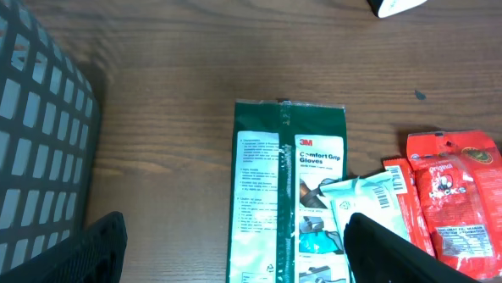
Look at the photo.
<question>If the red packet at (397,165) gets towed away from the middle of the image, which side goes first, right or left?</question>
<answer>Right.</answer>
<question>To drag the green packet at (290,147) away from the red packet at (397,165), should I pull it leftward in the picture?</question>
<answer>Yes.</answer>
